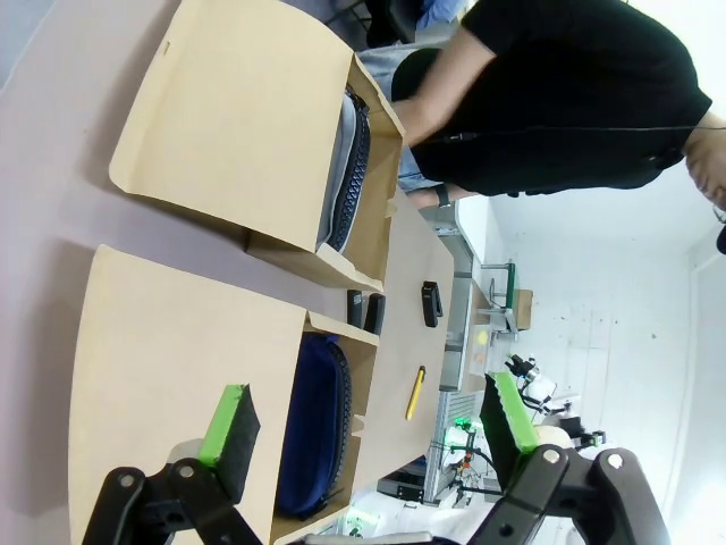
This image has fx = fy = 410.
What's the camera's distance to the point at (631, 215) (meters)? Approximately 3.000 m.
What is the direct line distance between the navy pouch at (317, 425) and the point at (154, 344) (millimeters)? Approximately 230 mm.
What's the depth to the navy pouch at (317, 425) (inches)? Approximately 16.9 in.
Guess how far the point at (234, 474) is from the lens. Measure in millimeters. Approximately 104 mm.
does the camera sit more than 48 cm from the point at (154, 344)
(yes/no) No.
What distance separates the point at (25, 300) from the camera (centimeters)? Approximately 21.0 cm.
